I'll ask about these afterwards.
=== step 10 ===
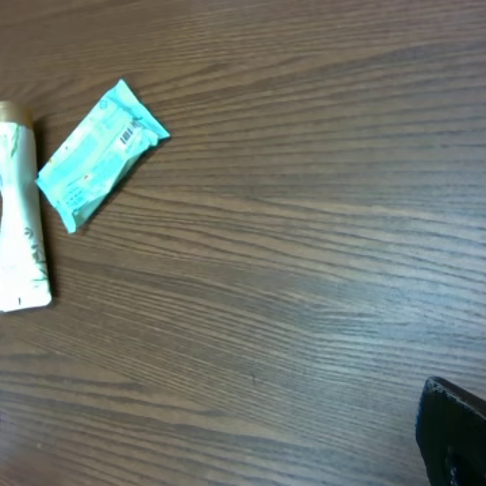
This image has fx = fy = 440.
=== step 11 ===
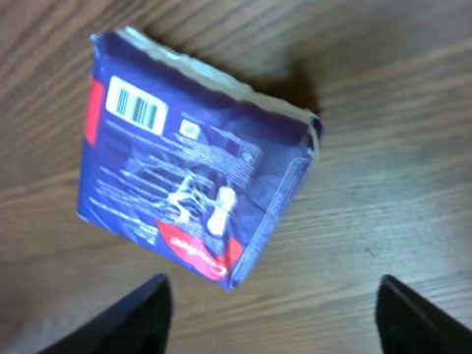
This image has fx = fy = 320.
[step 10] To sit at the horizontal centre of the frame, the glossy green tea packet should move right.
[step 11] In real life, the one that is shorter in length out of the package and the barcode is the barcode.
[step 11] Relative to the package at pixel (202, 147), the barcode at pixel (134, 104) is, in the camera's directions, 1.4 inches to the left, 0.8 inches up and 0.1 inches back.
